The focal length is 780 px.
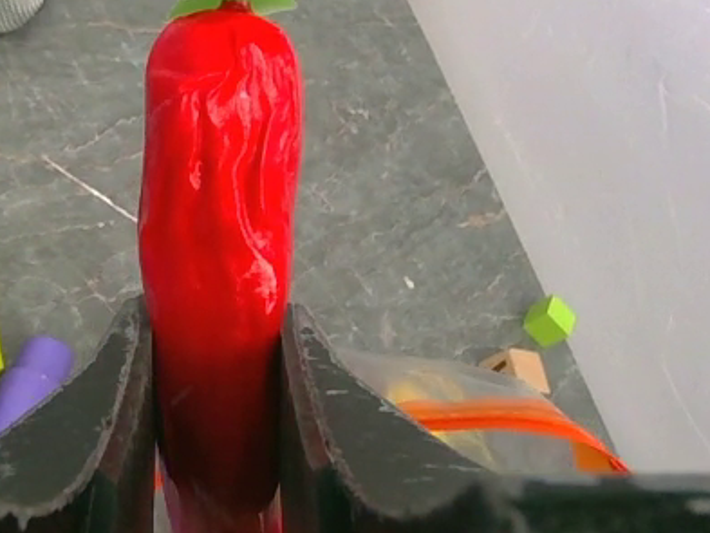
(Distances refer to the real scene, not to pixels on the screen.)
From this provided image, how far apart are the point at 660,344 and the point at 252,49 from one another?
58.7 centimetres

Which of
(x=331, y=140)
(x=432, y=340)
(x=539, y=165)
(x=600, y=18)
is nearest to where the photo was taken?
(x=432, y=340)

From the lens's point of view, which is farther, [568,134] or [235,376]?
[568,134]

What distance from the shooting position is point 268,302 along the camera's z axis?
12.1 cm

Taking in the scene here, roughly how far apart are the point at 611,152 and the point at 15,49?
46.4 centimetres

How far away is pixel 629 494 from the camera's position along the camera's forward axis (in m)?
0.036

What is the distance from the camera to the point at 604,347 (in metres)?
0.669

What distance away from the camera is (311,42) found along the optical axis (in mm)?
624

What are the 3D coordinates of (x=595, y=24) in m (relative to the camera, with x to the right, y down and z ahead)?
(0.194, -0.200, 0.668)

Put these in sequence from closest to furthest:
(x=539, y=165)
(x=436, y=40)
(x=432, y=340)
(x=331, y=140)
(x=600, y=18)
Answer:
(x=432, y=340) → (x=331, y=140) → (x=600, y=18) → (x=539, y=165) → (x=436, y=40)

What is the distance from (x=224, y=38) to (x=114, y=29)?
1.393 ft

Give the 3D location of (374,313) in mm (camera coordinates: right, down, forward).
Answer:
(11, 30, 521)

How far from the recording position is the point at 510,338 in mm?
599

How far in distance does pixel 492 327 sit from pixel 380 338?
0.371 ft

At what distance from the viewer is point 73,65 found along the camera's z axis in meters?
0.457

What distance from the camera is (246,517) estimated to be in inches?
5.09

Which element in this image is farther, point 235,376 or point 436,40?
point 436,40

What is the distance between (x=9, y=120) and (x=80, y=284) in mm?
105

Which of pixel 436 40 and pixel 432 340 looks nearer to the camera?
pixel 432 340

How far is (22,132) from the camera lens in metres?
0.413

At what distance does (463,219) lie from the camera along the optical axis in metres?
0.635

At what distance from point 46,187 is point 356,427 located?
364 millimetres

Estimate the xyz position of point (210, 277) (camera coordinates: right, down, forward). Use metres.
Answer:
(-0.022, 0.002, 0.116)
